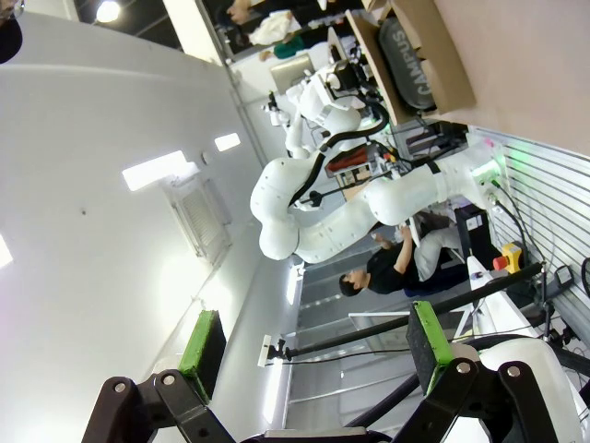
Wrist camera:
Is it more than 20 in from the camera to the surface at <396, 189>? Yes.
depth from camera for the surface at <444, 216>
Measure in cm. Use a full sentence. From the lens, the surface at <444, 216> is about 270.7 cm away.
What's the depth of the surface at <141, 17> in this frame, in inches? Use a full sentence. The depth of the surface at <141, 17> is 158.5 in.
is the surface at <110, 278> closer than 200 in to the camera Yes.
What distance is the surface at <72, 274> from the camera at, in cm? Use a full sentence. Relative to the camera, the surface at <72, 274> sits at a depth of 152.6 cm.
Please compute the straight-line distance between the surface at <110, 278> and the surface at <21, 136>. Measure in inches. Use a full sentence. Measured in 3D, the distance from the surface at <110, 278> to the surface at <21, 136> is 39.4 in.
